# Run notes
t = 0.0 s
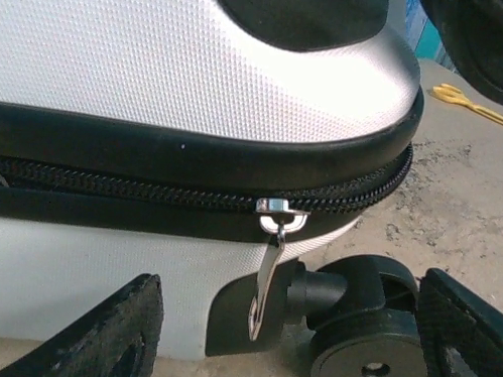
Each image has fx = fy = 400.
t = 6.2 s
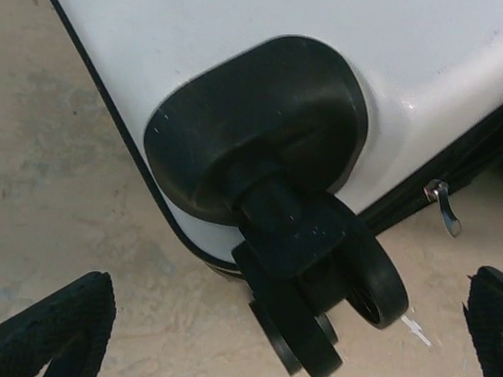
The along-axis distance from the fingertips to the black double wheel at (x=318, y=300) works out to 1in.
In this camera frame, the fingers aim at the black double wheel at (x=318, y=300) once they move down.
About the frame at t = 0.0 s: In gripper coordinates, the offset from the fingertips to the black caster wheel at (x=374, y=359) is 1in to the right, 3in down and 2in forward.
